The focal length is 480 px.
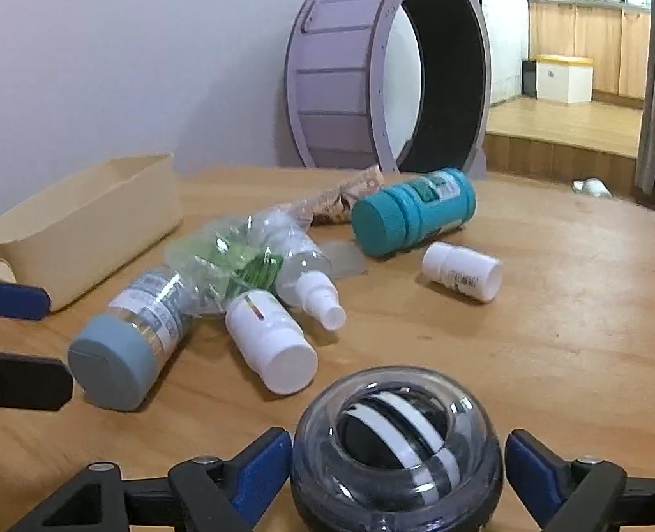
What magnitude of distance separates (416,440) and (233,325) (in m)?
0.146

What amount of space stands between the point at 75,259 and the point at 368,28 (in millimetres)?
944

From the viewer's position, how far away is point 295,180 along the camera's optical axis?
0.527 m

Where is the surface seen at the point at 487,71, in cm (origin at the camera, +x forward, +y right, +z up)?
(156.0, 55.0, 72.4)

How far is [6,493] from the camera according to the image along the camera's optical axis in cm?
18.3

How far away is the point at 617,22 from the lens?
245.2cm

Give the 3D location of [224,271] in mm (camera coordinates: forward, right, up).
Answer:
(268, -59, -2)

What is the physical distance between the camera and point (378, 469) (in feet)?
0.381

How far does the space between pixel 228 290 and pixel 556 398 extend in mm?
177

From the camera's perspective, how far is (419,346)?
9.65 inches

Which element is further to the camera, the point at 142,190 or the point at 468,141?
the point at 468,141

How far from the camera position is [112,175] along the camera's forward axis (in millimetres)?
488

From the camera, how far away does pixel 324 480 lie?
11.6cm

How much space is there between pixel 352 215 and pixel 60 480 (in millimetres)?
255

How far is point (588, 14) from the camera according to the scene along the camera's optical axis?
2569 mm

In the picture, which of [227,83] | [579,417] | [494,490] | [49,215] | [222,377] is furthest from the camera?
[227,83]

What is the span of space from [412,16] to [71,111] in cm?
120.3

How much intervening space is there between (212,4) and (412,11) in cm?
76.3

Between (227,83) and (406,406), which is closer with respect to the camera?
(406,406)

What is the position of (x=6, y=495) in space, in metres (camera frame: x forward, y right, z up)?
(0.182, -0.170, -0.107)

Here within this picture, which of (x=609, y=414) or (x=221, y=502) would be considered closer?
(x=221, y=502)

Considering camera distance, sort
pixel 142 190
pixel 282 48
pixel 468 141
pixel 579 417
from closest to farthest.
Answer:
pixel 579 417, pixel 142 190, pixel 282 48, pixel 468 141

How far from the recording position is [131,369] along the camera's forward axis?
214 mm
